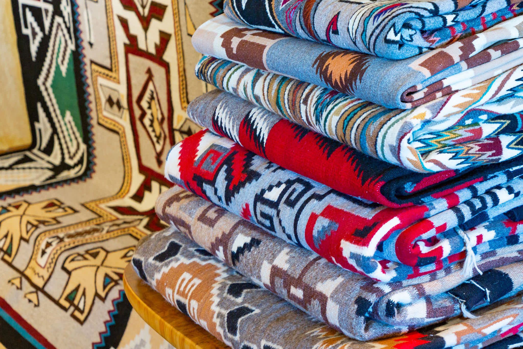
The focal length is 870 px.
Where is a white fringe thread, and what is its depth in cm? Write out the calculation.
Location: (469, 257)
Endpoints: (459, 227), (473, 275)
Apparent span = √((473 - 459)² + (275 - 227)²) = 50 px
Physical span ≈ 6.5 cm
Distance = focal length · physical span / apparent span = 870 · 6.5 / 50 = 113.1 cm
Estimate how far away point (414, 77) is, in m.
1.030
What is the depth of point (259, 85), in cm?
127.3
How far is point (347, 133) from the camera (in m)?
1.102
